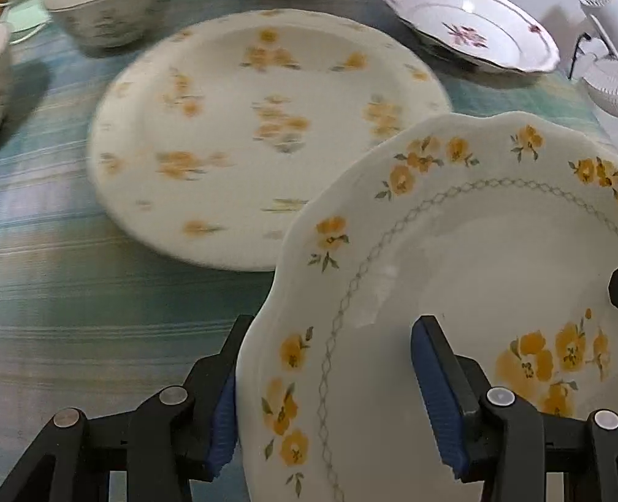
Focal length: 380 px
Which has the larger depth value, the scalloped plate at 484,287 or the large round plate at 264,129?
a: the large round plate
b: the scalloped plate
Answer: a: the large round plate
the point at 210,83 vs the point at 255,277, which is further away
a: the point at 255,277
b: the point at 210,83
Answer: b: the point at 210,83
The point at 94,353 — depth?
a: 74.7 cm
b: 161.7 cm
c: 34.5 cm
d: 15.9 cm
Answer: d: 15.9 cm
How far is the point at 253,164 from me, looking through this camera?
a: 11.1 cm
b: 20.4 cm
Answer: b: 20.4 cm
